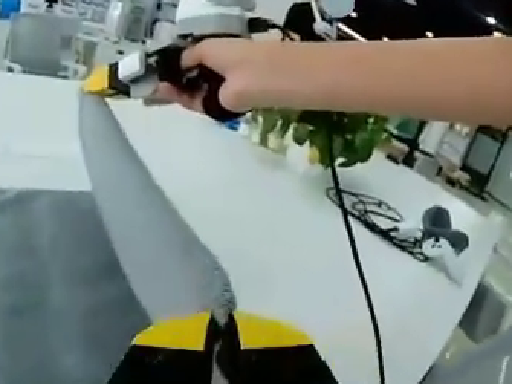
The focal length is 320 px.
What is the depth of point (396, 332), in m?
0.367
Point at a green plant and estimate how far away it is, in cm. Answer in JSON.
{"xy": [353, 133], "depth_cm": 76.0}
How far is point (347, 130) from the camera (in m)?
0.761
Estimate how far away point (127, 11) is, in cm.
316.0
